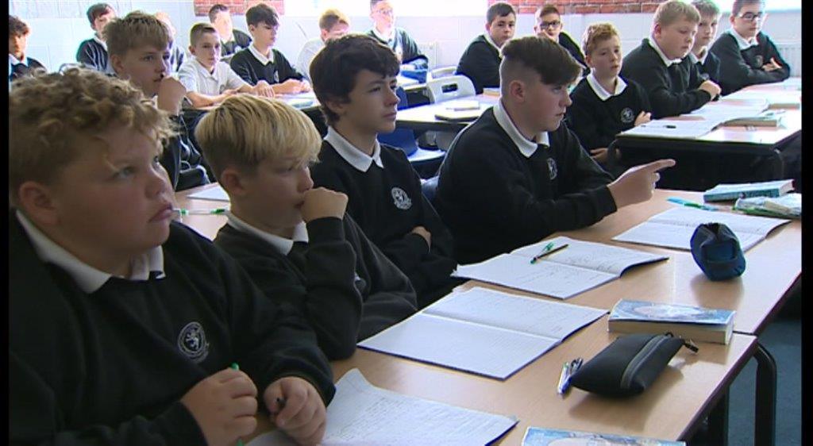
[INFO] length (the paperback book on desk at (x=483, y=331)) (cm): 37
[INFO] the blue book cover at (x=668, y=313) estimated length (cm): 18
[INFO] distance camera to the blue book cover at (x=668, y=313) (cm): 201
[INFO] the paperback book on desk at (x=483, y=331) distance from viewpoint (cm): 200
